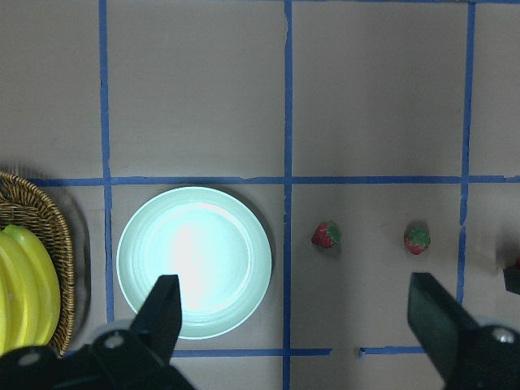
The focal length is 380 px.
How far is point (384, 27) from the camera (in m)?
0.50
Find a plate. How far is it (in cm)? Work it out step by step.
Location: (196, 233)
Endpoints: (128, 222), (261, 298)
Apparent size = √((261 - 128)² + (298 - 222)²) = 153 px
Physical size ≈ 19.9 cm
Distance from the camera = focal length · physical size / apparent size = 380 · 19.9 / 153 = 49.4 cm
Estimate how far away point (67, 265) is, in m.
0.47
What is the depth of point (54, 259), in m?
0.49
